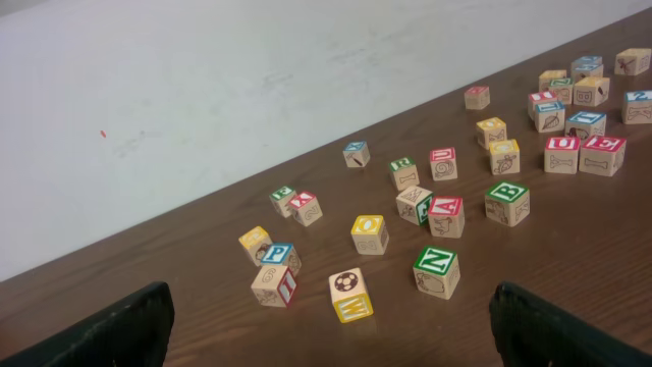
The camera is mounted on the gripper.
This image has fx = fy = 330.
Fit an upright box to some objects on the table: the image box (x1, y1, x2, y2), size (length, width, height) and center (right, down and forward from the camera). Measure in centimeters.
- wooden alphabet block: [413, 247, 460, 300]; [3.0, 2.9, 3.1]; [9.7, 7.9, 28.5] cm
- wooden alphabet block: [328, 268, 374, 323]; [3.1, 2.8, 3.1]; [2.3, 10.1, 29.4] cm
- wooden alphabet block: [251, 265, 296, 308]; [3.2, 2.8, 3.1]; [-5.0, 10.5, 33.3] cm

